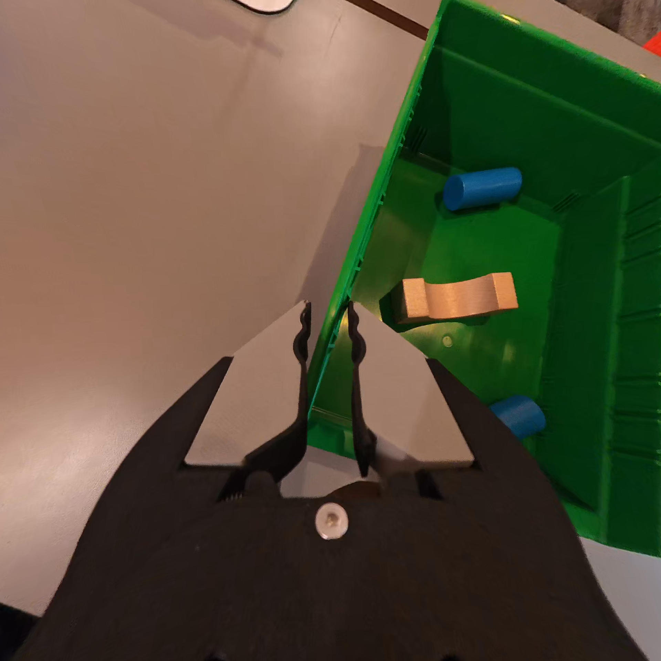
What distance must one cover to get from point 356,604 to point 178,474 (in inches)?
1.69

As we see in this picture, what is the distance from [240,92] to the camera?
26.0cm

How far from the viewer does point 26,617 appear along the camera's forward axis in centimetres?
22.9

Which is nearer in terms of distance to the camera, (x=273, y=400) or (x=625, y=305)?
(x=273, y=400)

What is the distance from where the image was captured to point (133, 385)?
19.5 centimetres

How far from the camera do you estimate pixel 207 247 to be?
22.4cm

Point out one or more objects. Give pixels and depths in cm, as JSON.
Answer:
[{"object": "green bin", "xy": [536, 71], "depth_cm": 19.6}]

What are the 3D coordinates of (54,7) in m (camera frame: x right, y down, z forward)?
(-0.248, -0.291, 0.250)

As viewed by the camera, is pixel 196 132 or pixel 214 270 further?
pixel 196 132

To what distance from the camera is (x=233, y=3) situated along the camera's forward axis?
0.281 m

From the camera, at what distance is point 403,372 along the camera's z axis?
8.9cm

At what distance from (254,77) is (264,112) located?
0.133ft

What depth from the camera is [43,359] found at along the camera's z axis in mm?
190

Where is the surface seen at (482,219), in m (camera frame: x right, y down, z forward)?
(0.146, -0.106, 0.266)

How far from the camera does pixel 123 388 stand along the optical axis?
194mm

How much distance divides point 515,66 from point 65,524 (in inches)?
16.87

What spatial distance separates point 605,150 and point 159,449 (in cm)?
35.2

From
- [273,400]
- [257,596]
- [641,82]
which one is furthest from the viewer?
[641,82]
